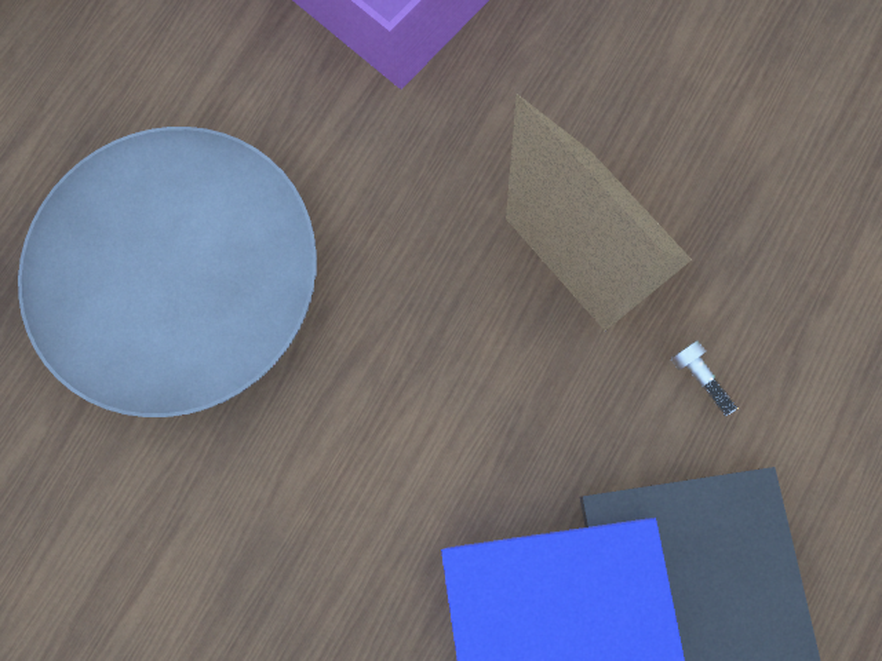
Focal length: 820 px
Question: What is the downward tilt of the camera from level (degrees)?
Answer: Roughly 78 degrees.

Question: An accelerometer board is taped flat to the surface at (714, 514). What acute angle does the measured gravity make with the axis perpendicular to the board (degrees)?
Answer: Roughly 0 degrees.

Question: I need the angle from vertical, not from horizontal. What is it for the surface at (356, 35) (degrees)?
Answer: Roughly 0 degrees.

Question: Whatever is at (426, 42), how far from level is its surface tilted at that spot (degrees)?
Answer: Roughly 90 degrees.

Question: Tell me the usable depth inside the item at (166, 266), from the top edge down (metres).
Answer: Roughly 0.013 meters.

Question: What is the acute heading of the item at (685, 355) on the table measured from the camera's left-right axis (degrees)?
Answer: Roughly 56 degrees.

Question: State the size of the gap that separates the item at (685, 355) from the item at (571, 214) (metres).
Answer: Roughly 0.029 meters.

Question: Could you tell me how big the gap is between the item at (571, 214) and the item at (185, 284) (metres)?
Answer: Roughly 0.093 meters.

